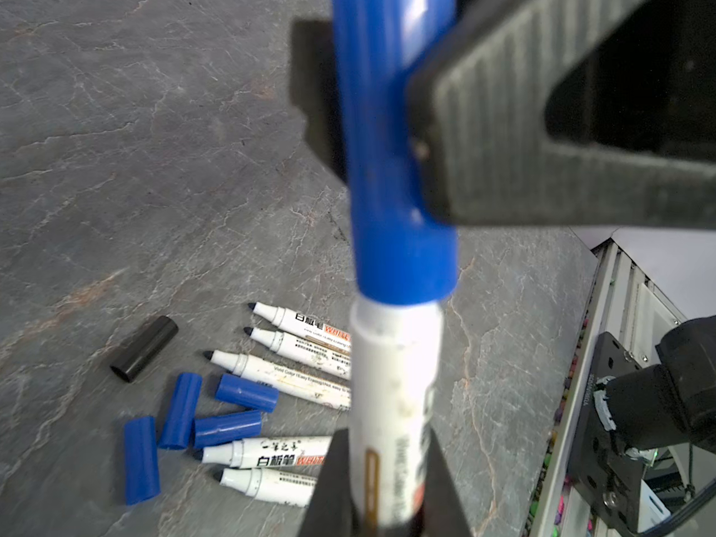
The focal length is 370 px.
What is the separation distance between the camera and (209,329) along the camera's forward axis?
24.2 centimetres

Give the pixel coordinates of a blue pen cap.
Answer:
[391, 142]

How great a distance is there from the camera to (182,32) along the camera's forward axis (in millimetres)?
353

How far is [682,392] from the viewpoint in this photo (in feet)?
0.95

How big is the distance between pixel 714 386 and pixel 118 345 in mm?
401

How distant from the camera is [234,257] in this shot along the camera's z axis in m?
0.27

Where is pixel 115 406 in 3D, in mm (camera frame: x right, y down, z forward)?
(-123, 65, 204)

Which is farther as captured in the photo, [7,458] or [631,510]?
[631,510]

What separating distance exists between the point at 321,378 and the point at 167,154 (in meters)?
0.19

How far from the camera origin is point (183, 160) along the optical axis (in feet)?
0.95

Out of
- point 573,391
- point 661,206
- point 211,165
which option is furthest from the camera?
point 573,391

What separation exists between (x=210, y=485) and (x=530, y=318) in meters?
0.33

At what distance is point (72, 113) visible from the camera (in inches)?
10.44

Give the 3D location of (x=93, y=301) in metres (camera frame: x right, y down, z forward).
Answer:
(-0.148, 0.016, 0.220)

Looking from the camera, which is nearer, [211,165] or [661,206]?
[661,206]

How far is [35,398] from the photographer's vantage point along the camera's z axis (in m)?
0.19

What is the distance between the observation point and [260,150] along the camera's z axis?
0.33m

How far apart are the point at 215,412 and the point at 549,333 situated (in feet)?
1.10
